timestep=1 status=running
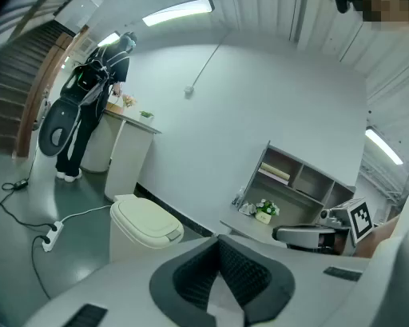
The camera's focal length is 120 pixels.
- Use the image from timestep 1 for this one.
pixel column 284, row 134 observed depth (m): 0.979
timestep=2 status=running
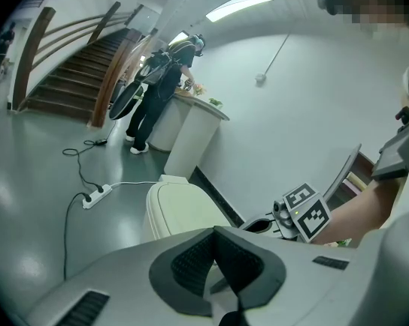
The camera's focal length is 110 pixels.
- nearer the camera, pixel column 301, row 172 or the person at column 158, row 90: pixel column 301, row 172
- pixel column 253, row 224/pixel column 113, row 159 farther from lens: pixel column 113, row 159
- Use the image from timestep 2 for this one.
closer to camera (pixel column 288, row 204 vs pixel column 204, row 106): pixel column 288, row 204
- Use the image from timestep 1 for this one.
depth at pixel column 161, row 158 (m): 1.410
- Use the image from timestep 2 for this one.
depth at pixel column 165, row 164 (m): 1.352
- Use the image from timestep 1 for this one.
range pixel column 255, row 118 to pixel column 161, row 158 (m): 1.119
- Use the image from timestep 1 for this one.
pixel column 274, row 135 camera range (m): 1.012
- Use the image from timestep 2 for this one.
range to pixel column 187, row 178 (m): 1.185
